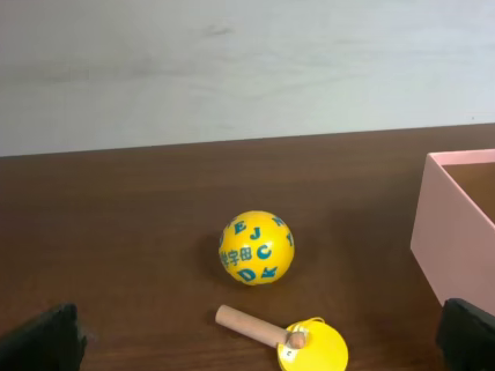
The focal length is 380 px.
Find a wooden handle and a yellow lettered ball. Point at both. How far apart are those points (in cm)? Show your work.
Wooden handle: at (271, 335), depth ≈ 27.4 cm
Yellow lettered ball: at (256, 244), depth ≈ 32.0 cm
Gap in the image plane ≈ 6.1 cm
Depth gap = 32.0 - 27.4 = 4.6 cm
Distance = sqrt(gap in the image plane^2 + depth gap^2) = sqrt(6.1^2 + 4.6^2) = 7.6 cm
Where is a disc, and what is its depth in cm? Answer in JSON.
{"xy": [312, 364], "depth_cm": 25.6}
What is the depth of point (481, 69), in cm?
58.2
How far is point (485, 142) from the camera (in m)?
0.567
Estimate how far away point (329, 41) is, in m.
0.550
